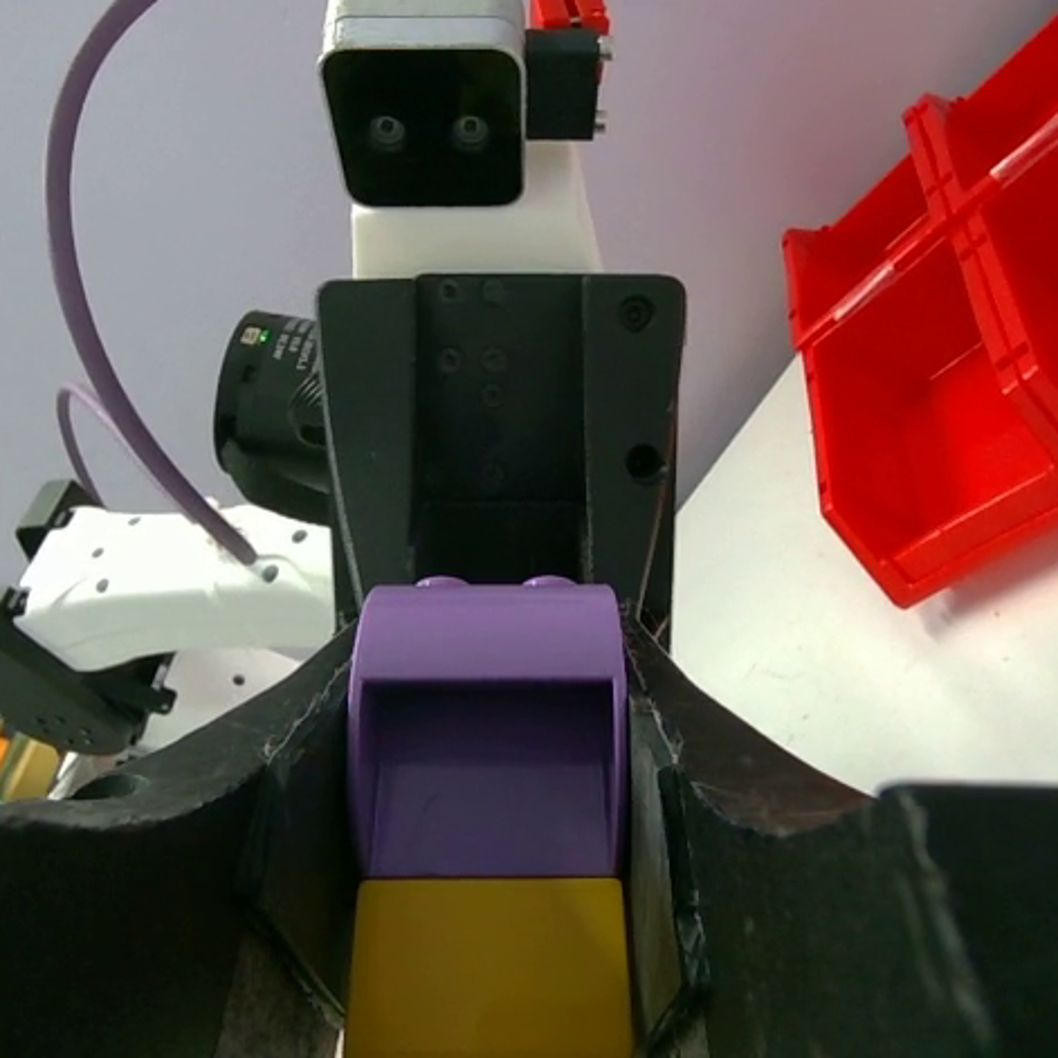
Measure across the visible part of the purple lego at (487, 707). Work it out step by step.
Physical size ≈ 3.5 cm
Endpoints: (487, 587), (487, 874)
Size in pixels = 874 − 587 = 287 px
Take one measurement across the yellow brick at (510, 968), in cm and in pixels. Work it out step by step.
Physical size ≈ 3.0 cm
Endpoints: (353, 968), (627, 968)
Size in pixels = 627 − 353 = 274 px
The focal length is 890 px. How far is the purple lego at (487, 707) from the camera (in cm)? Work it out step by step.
Distance from the camera = focal length × physical size ÷ size in pixels = 890 × 3.5 ÷ 287 = 10.9 cm
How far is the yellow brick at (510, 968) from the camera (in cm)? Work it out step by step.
Distance from the camera = focal length × physical size ÷ size in pixels = 890 × 3.0 ÷ 274 = 9.7 cm
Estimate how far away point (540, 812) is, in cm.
10.3
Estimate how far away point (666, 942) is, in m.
0.077
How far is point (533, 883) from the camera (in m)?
0.099
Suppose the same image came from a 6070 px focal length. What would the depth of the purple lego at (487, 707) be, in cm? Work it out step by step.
Distance from the camera = focal length × physical size ÷ size in pixels = 6070 × 3.5 ÷ 287 = 74.0 cm
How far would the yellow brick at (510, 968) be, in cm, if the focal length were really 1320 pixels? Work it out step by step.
Distance from the camera = focal length × physical size ÷ size in pixels = 1320 × 3.0 ÷ 274 = 14.5 cm
